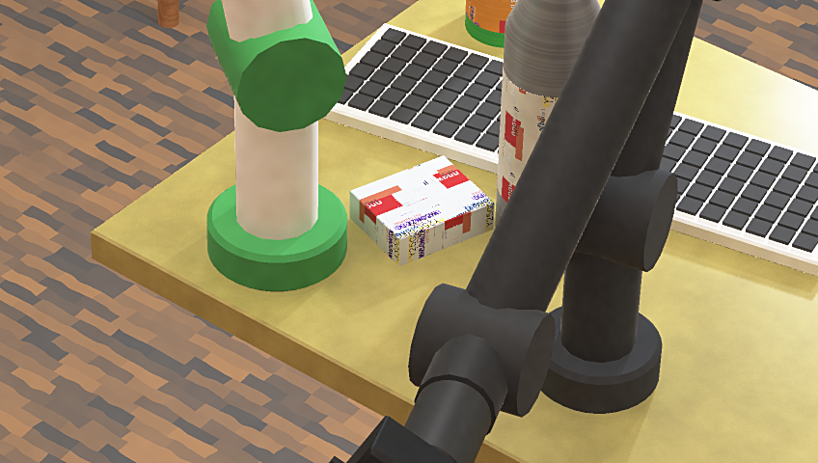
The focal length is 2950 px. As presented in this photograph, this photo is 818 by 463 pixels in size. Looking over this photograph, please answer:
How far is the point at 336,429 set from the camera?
325.7 cm

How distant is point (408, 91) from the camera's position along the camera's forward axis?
93.59 inches

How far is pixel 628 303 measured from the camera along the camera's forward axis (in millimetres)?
2067

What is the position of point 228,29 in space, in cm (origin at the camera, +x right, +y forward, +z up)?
(-12.9, 209.5, 14.4)

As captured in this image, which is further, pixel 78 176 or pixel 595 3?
pixel 78 176

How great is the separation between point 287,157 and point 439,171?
0.170m

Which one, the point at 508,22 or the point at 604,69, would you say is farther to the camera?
the point at 508,22

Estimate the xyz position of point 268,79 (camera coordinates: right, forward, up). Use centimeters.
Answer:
(-9.9, 208.2, 10.7)

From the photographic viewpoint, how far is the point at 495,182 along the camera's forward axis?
2.311m

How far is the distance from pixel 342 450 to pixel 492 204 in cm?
102.6

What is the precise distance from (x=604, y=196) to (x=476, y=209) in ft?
0.815

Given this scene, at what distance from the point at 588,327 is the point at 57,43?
6.141 ft

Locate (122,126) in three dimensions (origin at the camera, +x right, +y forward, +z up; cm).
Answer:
(-35.8, 368.7, 13.1)

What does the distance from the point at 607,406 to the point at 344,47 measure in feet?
5.878

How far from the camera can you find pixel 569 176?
195.4 cm

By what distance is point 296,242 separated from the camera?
7.189 ft

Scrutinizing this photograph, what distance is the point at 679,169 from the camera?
2.302 meters

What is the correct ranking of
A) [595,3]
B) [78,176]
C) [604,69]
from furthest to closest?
[78,176], [595,3], [604,69]

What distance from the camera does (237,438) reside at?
127.67 inches

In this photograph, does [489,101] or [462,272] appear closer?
[462,272]

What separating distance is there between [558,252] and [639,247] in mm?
80

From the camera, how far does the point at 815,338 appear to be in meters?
2.173

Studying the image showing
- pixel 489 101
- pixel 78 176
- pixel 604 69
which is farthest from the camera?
pixel 78 176
